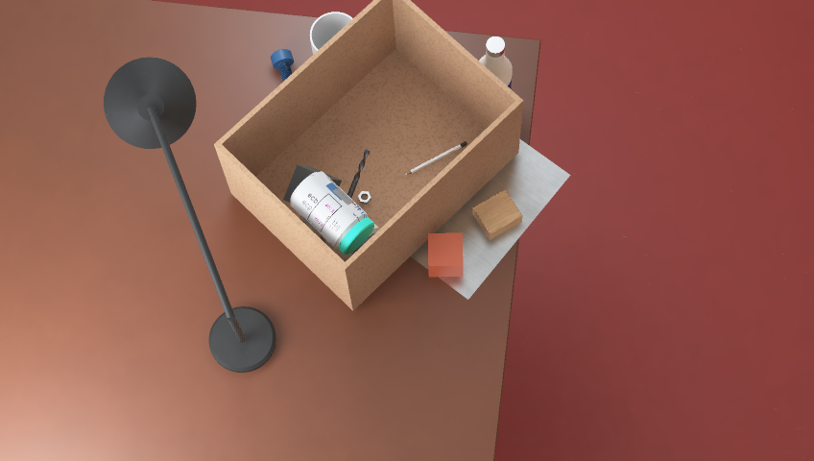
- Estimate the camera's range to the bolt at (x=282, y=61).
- 2.95 meters
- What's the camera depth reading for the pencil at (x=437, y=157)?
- 2.90 meters
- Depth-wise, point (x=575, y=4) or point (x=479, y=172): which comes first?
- point (x=479, y=172)
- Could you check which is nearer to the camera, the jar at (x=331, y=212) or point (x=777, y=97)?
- the jar at (x=331, y=212)
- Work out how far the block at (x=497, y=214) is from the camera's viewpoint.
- 2.84 meters
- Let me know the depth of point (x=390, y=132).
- 2.93 meters
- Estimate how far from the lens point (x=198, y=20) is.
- 3.01 meters
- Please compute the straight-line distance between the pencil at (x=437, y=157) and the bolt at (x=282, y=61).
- 0.32 meters
